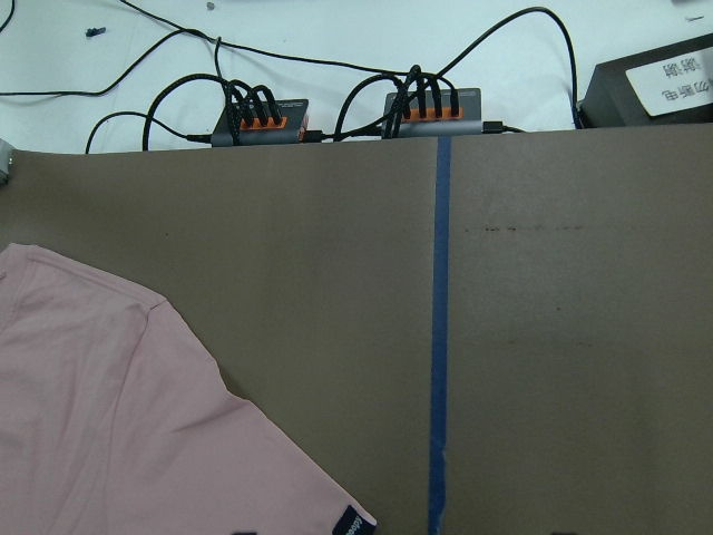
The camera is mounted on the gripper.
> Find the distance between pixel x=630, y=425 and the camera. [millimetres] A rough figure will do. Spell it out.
Three hundred five millimetres.
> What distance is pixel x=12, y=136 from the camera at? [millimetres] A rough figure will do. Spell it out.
Six hundred seventeen millimetres.
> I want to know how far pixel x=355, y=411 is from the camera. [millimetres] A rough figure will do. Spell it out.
Three hundred thirty-six millimetres.
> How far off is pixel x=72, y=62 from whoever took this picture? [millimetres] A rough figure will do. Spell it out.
Six hundred forty-three millimetres.
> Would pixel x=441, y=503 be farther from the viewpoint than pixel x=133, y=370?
No.
